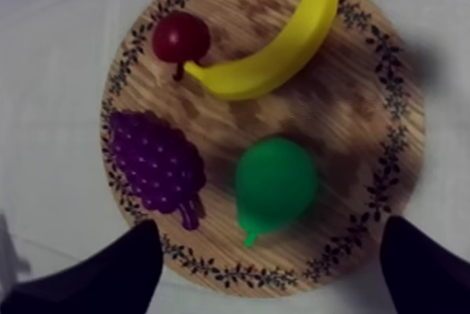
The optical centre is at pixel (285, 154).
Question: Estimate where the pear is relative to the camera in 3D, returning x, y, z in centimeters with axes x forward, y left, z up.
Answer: 24.4, 0.6, -2.1

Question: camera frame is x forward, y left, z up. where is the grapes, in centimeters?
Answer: 26.9, 10.7, -0.8

